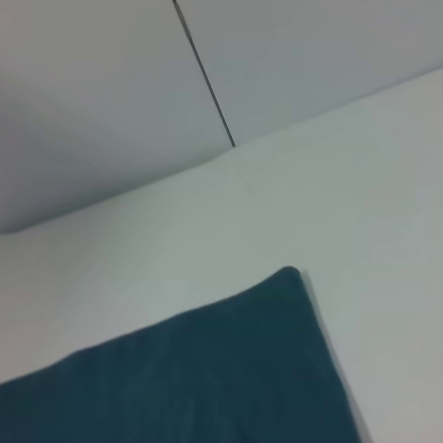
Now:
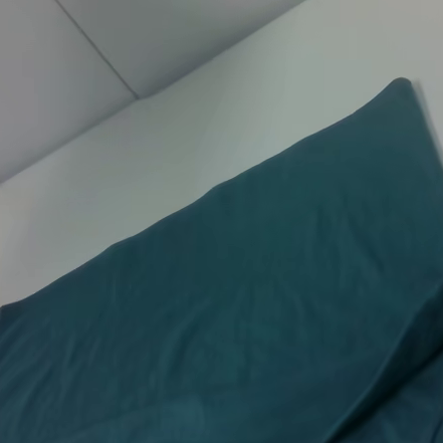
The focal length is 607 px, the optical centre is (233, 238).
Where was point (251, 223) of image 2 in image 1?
[115, 405]
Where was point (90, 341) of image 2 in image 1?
out of view
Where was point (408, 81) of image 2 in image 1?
[296, 270]
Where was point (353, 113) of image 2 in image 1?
[239, 292]
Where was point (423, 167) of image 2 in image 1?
[315, 368]
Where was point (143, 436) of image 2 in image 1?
out of view
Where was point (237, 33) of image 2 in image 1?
[119, 186]
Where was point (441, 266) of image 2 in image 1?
out of view
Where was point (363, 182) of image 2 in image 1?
[249, 375]
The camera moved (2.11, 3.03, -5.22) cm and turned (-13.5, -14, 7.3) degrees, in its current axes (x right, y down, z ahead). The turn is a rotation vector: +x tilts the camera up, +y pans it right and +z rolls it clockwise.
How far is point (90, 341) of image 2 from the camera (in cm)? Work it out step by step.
Same point in image 1: out of view, so can't triangulate
Depth: about 57.5 cm
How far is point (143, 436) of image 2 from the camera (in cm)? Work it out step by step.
Same point in image 1: out of view, so can't triangulate
Depth: about 43.8 cm
